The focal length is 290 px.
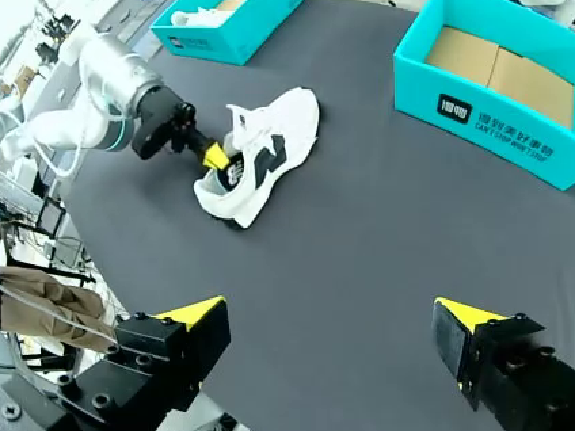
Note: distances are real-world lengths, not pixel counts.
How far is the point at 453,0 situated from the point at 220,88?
59.0 centimetres

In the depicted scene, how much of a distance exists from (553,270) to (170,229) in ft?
2.44

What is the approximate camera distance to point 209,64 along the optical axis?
2.304 feet

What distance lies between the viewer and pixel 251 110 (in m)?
0.59

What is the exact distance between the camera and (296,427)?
1.303 feet

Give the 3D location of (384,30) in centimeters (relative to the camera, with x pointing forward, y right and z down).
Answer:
(53.9, 21.4, -43.7)

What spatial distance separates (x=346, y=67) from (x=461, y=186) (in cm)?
34.8

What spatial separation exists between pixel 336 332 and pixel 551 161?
44.8cm

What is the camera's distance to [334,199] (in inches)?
18.73

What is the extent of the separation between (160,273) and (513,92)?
2.712 ft

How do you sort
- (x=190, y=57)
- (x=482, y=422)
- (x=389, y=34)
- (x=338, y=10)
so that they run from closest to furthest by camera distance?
1. (x=482, y=422)
2. (x=389, y=34)
3. (x=338, y=10)
4. (x=190, y=57)

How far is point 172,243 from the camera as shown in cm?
57.4

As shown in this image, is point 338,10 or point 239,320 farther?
point 338,10

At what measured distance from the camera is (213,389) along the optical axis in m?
0.46

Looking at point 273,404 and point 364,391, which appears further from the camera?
point 273,404

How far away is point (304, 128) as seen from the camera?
49.8cm

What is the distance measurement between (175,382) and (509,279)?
467 millimetres

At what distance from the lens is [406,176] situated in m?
0.44

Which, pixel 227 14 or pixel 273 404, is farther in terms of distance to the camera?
pixel 227 14

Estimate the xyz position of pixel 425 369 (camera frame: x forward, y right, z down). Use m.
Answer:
(0.356, 0.201, 0.243)

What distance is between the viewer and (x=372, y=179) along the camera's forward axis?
462 mm

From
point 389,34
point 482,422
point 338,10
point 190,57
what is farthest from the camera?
point 190,57

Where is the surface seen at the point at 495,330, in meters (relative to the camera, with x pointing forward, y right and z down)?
(0.067, 0.064, 0.038)
